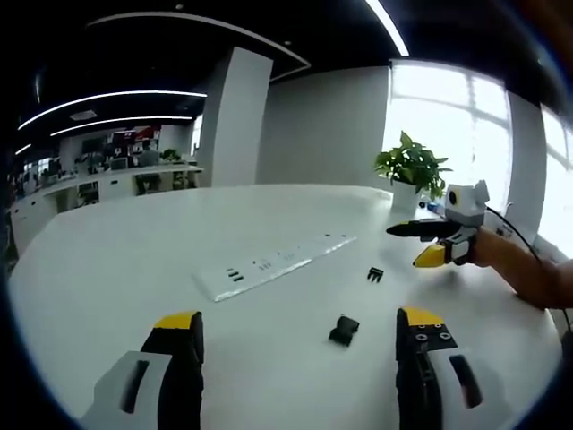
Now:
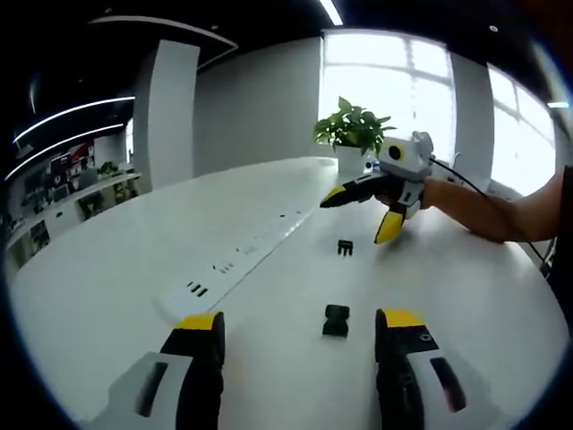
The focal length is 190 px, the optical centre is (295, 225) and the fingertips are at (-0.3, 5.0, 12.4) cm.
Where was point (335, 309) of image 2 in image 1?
[347, 321]
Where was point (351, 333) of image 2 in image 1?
[354, 346]
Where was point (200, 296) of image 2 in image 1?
[235, 281]
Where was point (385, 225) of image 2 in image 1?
[427, 252]
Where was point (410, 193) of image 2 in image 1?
[461, 235]
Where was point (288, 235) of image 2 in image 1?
[329, 252]
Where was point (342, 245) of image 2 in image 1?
[373, 271]
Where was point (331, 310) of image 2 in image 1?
[343, 321]
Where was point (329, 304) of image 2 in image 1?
[343, 315]
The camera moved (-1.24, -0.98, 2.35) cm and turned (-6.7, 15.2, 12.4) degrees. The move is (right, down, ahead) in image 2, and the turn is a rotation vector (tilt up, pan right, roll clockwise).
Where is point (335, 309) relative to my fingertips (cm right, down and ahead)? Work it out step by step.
Same point in image 1: (347, 321)
Lens distortion: too large to triangulate
Depth ≈ 14.6 cm
Right of the camera ≈ 3.3 cm
Down from the camera ≈ 7.1 cm
Offset = (right, down, depth) − fingertips = (3.3, 7.1, 14.6) − (-0.3, 5.0, 12.4) = (3.6, 2.1, 2.2) cm
Between the fingers? no
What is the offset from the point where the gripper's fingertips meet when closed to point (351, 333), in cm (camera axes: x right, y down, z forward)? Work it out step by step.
Same point in image 1: (354, 346)
Lens distortion: too large to triangulate
Depth ≈ 12.9 cm
Right of the camera ≈ 4.5 cm
Down from the camera ≈ 8.6 cm
Offset = (right, down, depth) − fingertips = (4.5, 8.6, 12.9) − (-0.3, 5.0, 12.4) = (4.8, 3.6, 0.5) cm
Between the fingers? no
